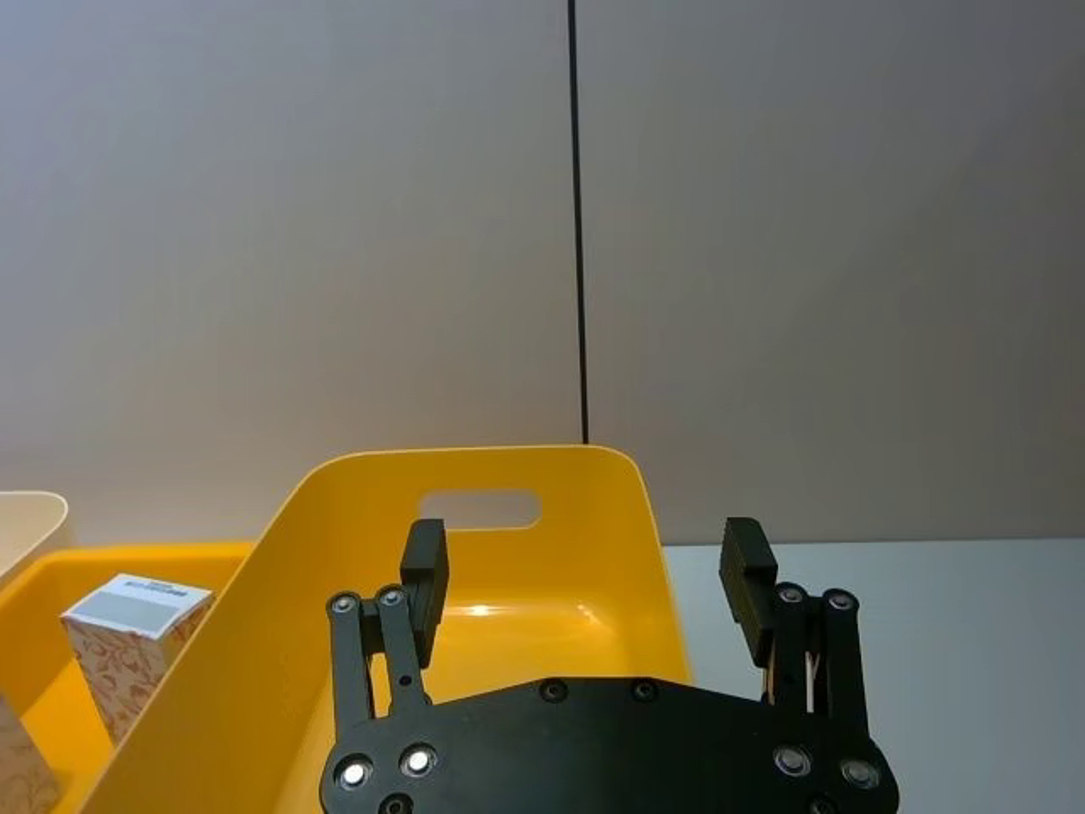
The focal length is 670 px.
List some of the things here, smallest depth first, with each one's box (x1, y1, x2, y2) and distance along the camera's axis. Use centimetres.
1. yellow plastic bin: [83, 446, 688, 814], 30.6 cm
2. patterned cardboard box: [61, 575, 212, 743], 30.7 cm
3. yellow plastic bin: [0, 543, 253, 814], 40.5 cm

